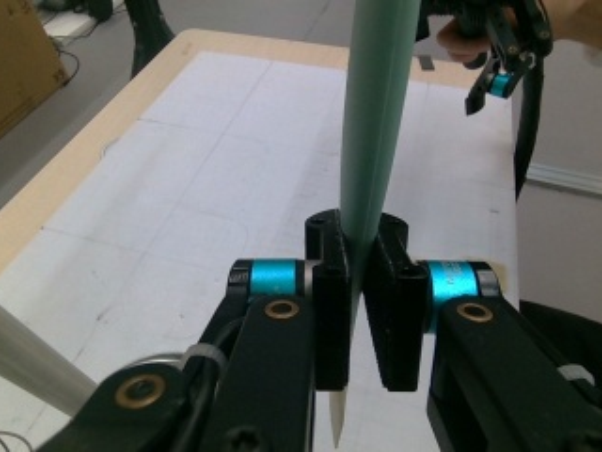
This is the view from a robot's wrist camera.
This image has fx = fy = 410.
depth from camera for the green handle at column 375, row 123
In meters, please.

0.080

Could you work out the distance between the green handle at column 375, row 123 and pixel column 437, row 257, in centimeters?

36.2

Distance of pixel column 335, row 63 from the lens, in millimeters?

664

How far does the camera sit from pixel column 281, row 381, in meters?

0.055

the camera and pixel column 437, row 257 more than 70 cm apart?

Nope

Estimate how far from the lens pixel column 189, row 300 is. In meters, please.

0.395

